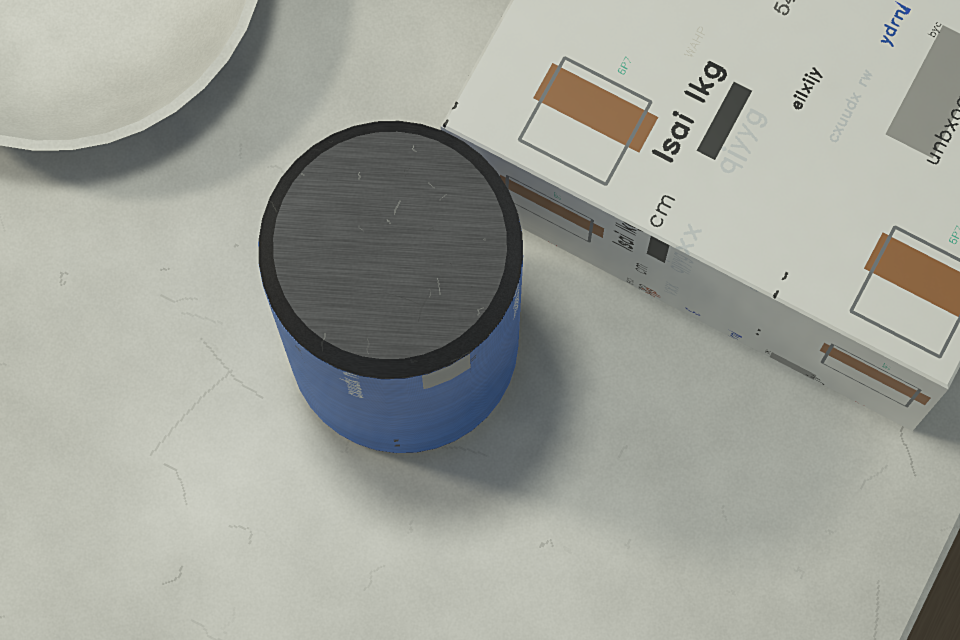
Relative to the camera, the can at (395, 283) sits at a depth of 0.707 m.
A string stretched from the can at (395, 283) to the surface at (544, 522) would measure 0.135 m.
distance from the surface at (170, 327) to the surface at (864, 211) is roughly 0.205 m
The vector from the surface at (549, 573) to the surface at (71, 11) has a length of 0.217 m.
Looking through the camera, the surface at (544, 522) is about 0.818 m away.
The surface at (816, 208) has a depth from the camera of 0.768 m.
